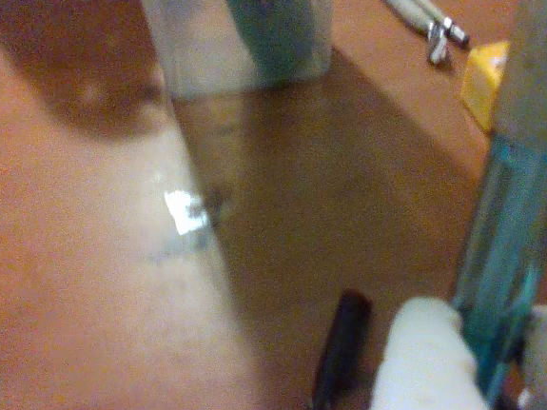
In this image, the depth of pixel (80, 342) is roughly 10.6 cm.
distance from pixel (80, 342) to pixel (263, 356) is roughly 8.3 cm
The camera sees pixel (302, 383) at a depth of 10.0 cm.
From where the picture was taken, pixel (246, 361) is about 10.3 cm away.
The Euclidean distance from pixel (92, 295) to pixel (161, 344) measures 4.1 cm.
